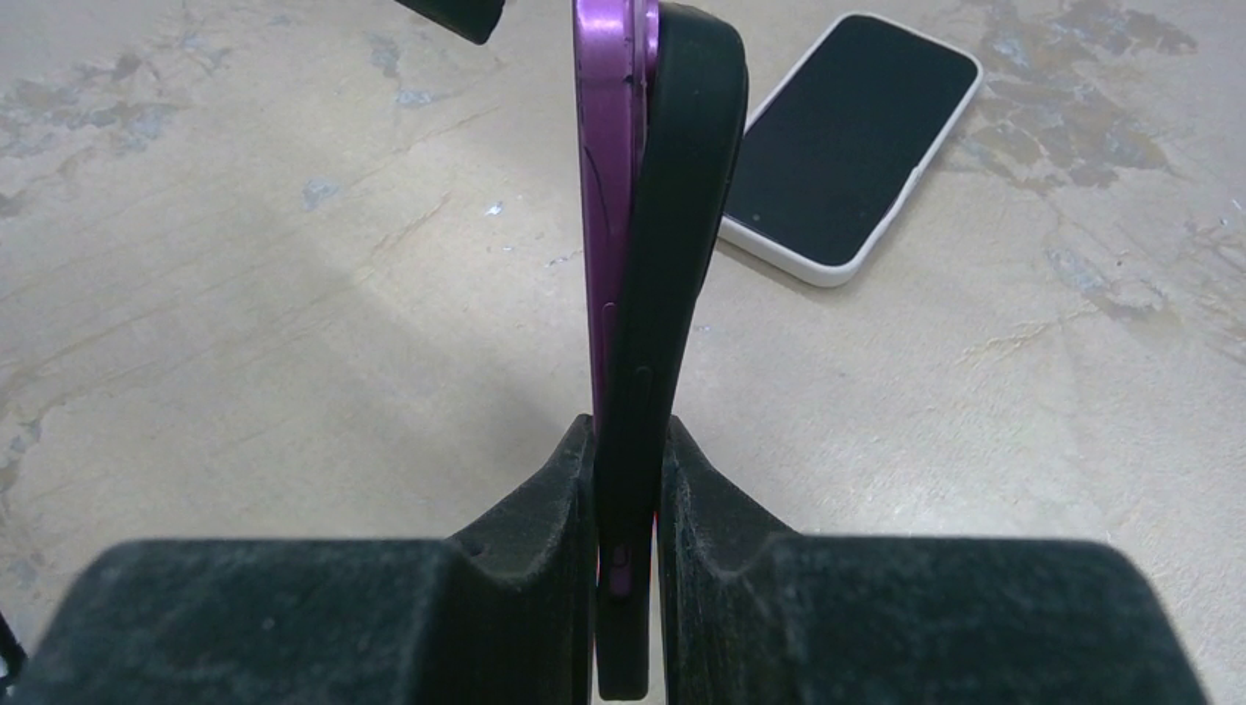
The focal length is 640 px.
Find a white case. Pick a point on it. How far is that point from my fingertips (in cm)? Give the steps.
Where the fingertips would meet: at (627, 428), depth ≈ 15.0 cm
White case: at (852, 140), depth ≈ 27.3 cm
Forward = object depth - fingertip depth = 27.3 - 15.0 = 12.3 cm
Right of the fingertips ≈ 9.5 cm
Down from the fingertips ≈ -11.1 cm
Straight-line distance = √(forward² + right² + down²) = √(12.3² + 9.5² + (-11.1)²) = 19.1 cm
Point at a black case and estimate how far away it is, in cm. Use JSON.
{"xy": [683, 176], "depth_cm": 8.0}
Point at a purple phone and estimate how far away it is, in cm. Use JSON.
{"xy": [606, 193], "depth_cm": 8.4}
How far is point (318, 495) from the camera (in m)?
0.226
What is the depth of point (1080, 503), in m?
0.213
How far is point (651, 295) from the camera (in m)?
0.087
